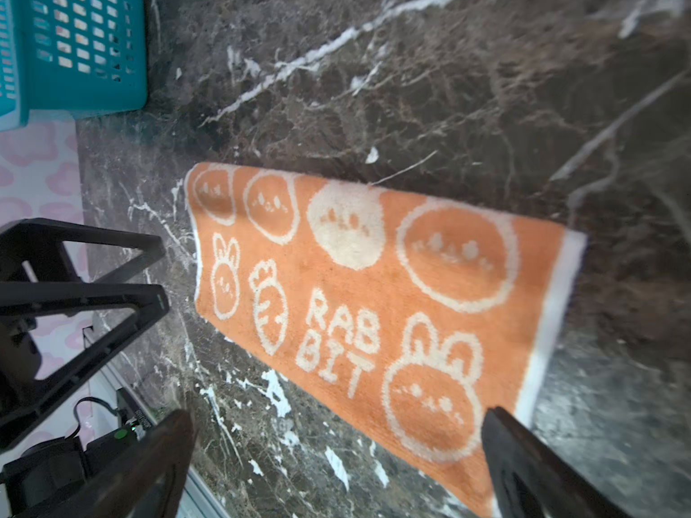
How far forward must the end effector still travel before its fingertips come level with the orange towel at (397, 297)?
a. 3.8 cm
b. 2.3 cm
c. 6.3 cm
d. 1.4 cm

c. 6.3 cm

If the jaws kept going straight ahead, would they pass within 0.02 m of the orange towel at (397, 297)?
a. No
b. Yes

a. No

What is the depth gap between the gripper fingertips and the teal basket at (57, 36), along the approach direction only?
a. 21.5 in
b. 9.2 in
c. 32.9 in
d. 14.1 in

b. 9.2 in

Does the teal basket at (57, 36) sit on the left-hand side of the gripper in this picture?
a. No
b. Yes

b. Yes

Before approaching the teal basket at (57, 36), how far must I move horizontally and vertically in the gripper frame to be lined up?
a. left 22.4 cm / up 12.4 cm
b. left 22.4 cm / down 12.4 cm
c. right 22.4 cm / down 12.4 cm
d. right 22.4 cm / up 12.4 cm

a. left 22.4 cm / up 12.4 cm

